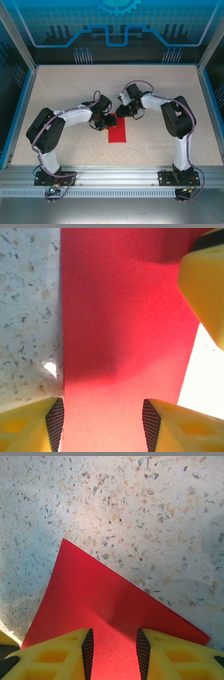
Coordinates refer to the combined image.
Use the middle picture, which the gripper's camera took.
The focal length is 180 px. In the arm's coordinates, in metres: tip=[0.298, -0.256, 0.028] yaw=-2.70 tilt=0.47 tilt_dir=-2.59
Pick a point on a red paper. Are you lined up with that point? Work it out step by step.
Red paper: at (119, 321)
Spot straight below the gripper: (90, 387)
Error right in the picture ≈ 0.018 m
Error up in the picture ≈ 0.038 m
Picture right, in the arm's axes = (cos(yaw), sin(yaw)) = (cos(-2.70), sin(-2.70)) = (-0.904, -0.427)
Picture up, in the arm's axes = (-sin(yaw), cos(yaw)) = (0.427, -0.904)
Move = error right * picture right + error up * picture up = 0.018 * (-0.904, -0.427) + 0.038 * (0.427, -0.904) = (0.000, -0.042) m
Target = tip + move = (0.298, -0.256) + (0.000, -0.042) = (0.298, -0.298) m
Length of the move = sqrt(0.000^2 + (-0.042)^2) = 0.042 m
Lined up (within 0.02 m)? 0.042 >= 0.02, so no
